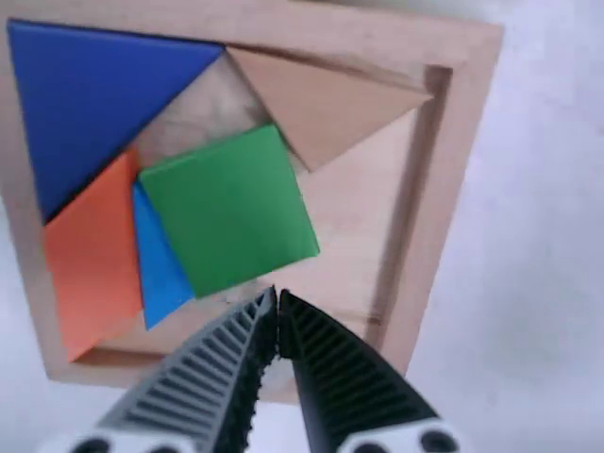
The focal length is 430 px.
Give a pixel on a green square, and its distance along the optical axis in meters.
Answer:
(232, 207), 0.109 meters

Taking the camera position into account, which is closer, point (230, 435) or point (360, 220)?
point (230, 435)

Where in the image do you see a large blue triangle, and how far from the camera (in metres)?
(95, 105), 0.101 metres

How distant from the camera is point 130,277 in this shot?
12.2cm

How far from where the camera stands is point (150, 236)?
0.116m

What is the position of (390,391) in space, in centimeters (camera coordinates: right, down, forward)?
(2.1, 3.6, 9.0)

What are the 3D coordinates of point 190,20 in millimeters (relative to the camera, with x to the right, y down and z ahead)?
(-22, -44, 94)

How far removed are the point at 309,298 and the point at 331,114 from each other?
6.0 centimetres

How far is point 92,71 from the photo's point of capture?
0.321 feet

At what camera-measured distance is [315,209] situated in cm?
11.9

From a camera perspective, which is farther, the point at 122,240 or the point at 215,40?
the point at 122,240

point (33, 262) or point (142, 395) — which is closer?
point (142, 395)

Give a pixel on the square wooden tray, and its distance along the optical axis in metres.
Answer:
[452, 170], 0.108 metres

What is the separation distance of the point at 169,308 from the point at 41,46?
0.245 ft

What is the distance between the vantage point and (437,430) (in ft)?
0.250

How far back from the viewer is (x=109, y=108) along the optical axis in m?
0.102

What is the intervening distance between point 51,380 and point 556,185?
0.168 meters

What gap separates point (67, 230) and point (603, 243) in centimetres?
14.9

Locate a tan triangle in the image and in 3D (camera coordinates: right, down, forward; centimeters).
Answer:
(325, 105), at (0.8, -2.7, 9.9)

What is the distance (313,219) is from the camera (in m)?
0.121

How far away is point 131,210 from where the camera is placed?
113 millimetres
